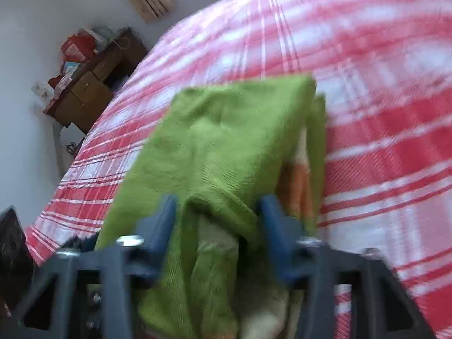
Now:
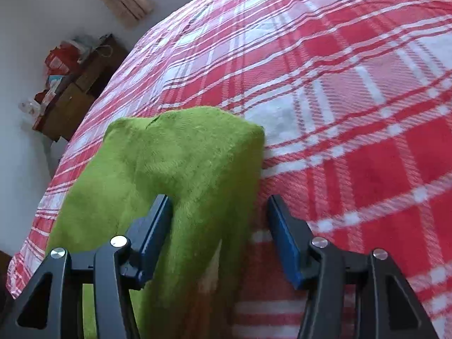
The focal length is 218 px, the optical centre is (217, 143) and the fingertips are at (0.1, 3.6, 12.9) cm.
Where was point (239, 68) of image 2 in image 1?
[294, 58]
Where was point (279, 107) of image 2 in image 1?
[331, 84]
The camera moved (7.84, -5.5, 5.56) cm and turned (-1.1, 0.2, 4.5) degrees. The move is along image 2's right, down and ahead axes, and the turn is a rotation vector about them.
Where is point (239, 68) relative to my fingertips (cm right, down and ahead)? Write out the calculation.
Match in image 1: (294, 58)
Lens distortion: too large to triangulate
Depth by eye ≈ 23.3 cm
Right of the camera ≈ 2.5 cm
Down from the camera ≈ -8.3 cm
Offset = (right, down, depth) - fingertips = (2.5, -8.3, 23.3) - (0.1, 3.6, 12.9) = (2.4, -11.9, 10.4) cm
Between the fingers? no
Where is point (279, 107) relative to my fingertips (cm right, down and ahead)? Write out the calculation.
Match in image 1: (331, 84)
Lens distortion: too large to triangulate
Depth by eye ≈ 16.6 cm
Right of the camera ≈ 4.9 cm
Down from the camera ≈ -2.8 cm
Offset = (right, down, depth) - fingertips = (4.9, -2.8, 16.6) - (0.1, 3.6, 12.9) = (4.8, -6.4, 3.7) cm
Between the fingers? no
